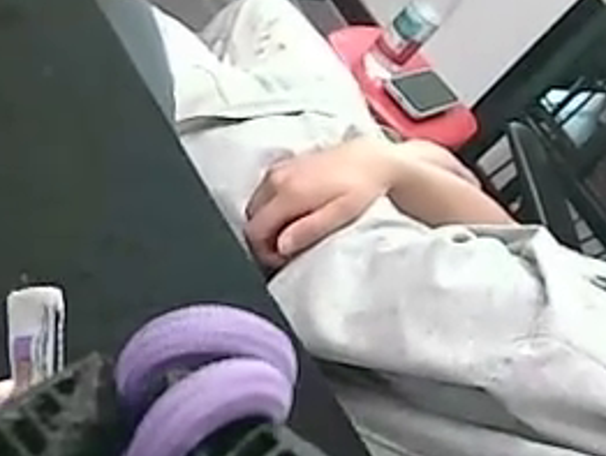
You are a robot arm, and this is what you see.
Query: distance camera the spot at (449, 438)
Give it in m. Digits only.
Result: 0.670
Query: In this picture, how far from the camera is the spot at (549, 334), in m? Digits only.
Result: 0.674
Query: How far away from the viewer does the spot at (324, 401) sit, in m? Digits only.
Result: 0.658
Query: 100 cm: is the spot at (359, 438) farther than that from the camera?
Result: Nope.
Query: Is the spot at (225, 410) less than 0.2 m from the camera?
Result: Yep.
